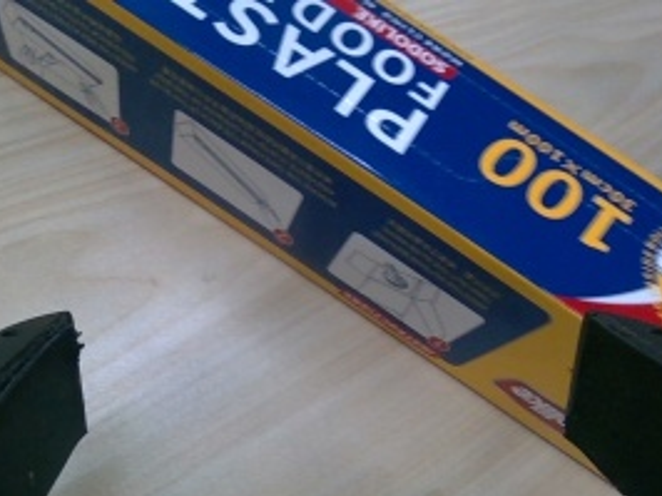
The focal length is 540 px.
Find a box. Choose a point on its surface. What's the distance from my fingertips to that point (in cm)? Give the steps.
Where the fingertips would meet: at (317, 335), depth ~ 11.4 cm
Box: at (324, 123), depth ~ 11.4 cm
Ahead = object depth - fingertip depth = 11.4 - 11.4 = 0.0 cm
Right of the fingertips ~ 0.2 cm
Down from the fingertips ~ -4.5 cm
Distance = sqrt(ahead**2 + right**2 + down**2) = sqrt(0.0**2 + 0.2**2 + (-4.5)**2) = 4.5 cm
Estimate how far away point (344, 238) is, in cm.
13.3
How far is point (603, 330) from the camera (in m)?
0.08
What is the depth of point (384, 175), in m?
0.11
